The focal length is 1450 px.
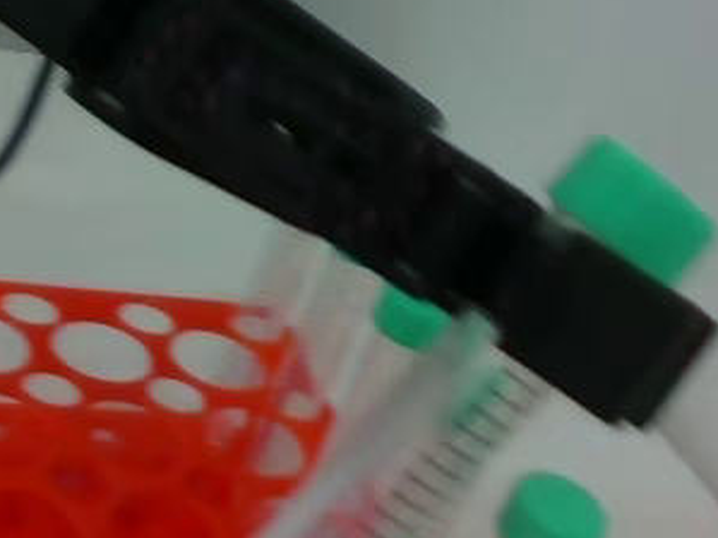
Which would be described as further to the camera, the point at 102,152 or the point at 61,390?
the point at 102,152

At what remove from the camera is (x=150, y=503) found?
386 millimetres

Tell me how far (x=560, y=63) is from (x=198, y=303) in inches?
10.91

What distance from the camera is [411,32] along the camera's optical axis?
2.477 ft

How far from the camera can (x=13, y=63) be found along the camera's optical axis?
2.141 feet

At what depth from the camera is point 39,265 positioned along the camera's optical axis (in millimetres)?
523

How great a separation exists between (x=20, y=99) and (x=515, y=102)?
0.23m

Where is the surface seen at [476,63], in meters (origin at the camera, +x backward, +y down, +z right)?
(-0.711, -0.100, 0.057)

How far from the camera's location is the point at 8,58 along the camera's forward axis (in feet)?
2.15

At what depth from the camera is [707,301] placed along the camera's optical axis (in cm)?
59.0

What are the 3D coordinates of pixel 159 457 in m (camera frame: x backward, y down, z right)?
(-0.403, 0.052, -0.055)

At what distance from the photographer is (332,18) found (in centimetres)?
81.9

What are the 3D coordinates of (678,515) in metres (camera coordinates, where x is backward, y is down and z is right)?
(-0.554, 0.089, 0.116)

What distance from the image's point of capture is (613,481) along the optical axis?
55.6 centimetres

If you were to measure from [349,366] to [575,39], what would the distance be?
301 millimetres

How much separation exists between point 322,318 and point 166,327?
0.06 m

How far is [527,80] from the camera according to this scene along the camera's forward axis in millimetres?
681

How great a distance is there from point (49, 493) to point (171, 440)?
53 millimetres

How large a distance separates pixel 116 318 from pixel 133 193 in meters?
0.17
